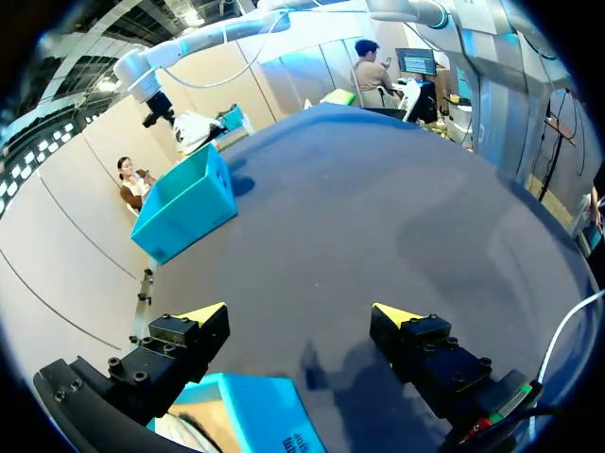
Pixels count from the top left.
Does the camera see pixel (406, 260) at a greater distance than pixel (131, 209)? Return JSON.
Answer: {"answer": false}
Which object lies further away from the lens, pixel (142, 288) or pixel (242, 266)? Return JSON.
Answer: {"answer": "pixel (142, 288)"}
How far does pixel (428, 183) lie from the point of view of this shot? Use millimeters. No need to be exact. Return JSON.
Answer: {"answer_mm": 359}
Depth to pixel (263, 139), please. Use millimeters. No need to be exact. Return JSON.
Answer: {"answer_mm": 856}
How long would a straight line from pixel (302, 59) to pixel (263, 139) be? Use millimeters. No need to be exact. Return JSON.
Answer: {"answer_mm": 1612}
